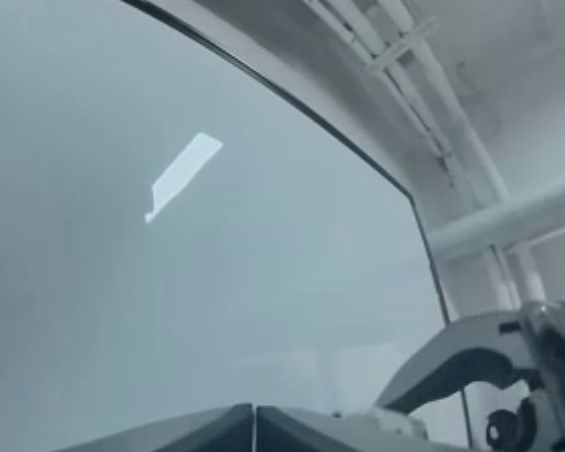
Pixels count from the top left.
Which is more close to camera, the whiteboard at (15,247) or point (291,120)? The whiteboard at (15,247)
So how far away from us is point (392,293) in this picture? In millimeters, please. 373mm
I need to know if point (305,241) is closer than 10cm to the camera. No
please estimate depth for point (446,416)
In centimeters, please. 37.7cm
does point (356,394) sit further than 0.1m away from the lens Yes
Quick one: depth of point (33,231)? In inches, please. 4.5in
